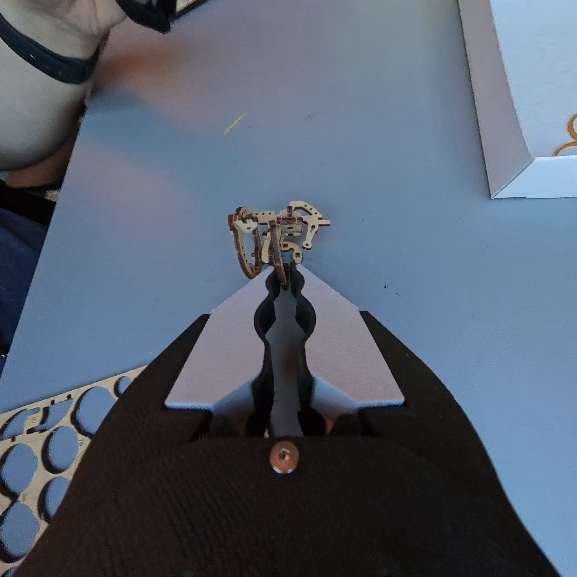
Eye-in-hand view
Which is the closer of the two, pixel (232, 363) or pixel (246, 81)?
pixel (232, 363)

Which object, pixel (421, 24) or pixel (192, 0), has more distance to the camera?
pixel (192, 0)

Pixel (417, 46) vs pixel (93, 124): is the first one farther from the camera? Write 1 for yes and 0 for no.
0

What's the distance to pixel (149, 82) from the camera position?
about 224 millimeters

